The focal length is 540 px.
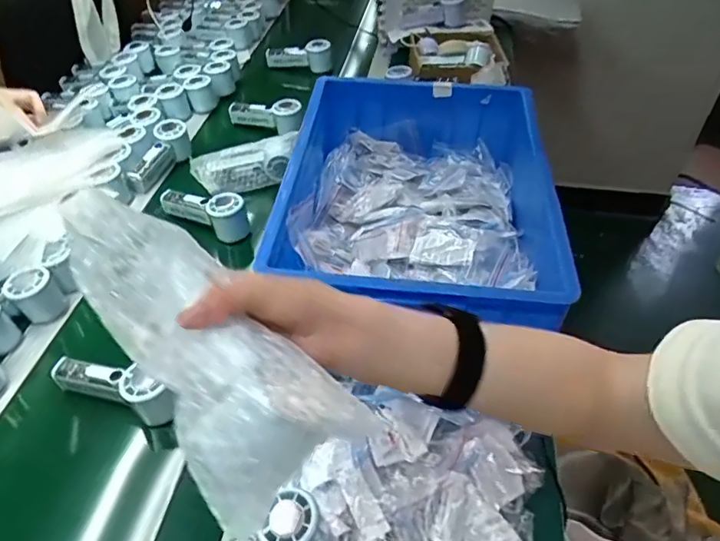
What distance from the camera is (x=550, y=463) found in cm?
53.7

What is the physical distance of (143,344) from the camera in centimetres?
28.6

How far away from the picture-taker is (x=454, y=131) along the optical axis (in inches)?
34.84

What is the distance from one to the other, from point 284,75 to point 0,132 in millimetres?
654

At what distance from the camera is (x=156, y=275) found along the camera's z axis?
290mm

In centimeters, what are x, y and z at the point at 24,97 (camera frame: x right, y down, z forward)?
(-49.7, -25.7, 80.0)

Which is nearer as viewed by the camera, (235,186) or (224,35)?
(235,186)

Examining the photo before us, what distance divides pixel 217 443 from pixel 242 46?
48.63 inches

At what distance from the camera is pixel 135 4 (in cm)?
132.0

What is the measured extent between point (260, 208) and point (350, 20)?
3.190 feet

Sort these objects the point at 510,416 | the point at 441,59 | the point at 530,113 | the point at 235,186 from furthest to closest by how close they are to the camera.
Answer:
1. the point at 441,59
2. the point at 235,186
3. the point at 530,113
4. the point at 510,416

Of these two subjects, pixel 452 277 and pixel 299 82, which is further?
pixel 299 82

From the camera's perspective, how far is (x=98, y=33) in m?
1.172

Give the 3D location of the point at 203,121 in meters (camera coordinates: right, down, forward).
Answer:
(-0.328, -0.310, 1.126)

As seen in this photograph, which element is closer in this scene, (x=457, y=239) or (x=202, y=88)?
(x=457, y=239)

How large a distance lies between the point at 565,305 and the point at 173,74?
3.060ft

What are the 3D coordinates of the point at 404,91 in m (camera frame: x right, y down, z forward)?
(0.071, -0.282, 0.850)

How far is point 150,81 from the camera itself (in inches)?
44.04

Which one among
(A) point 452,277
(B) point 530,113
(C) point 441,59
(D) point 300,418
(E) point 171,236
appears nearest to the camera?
(D) point 300,418

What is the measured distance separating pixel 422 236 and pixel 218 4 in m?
1.088

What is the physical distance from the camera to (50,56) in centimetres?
116.9

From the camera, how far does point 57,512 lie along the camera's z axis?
105.4cm

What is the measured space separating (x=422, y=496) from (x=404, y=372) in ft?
0.787
